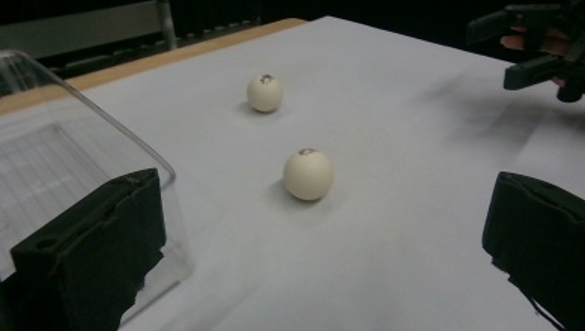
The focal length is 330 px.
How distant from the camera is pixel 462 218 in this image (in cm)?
25.7

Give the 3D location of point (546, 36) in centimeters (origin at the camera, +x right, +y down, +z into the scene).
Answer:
(26.7, -13.5, 34.1)

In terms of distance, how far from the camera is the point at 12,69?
302mm

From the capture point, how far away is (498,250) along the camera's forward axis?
82 mm

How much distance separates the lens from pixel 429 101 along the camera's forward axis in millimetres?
410

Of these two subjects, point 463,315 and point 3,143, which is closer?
point 463,315

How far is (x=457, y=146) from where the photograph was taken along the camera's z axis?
33.4cm

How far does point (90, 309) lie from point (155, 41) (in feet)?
7.791

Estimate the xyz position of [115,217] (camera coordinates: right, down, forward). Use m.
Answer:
(-0.037, 0.011, 0.068)

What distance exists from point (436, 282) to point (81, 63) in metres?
2.266

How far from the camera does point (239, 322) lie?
0.616 ft

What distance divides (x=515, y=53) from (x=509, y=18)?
0.898ft

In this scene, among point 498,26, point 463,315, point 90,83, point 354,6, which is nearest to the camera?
point 463,315

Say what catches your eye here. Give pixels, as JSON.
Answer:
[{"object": "clear plastic tray", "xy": [42, 163]}]

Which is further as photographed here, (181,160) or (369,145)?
(369,145)

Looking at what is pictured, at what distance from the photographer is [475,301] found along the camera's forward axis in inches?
8.00

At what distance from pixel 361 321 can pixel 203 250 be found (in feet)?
0.370

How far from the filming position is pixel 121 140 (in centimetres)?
20.7
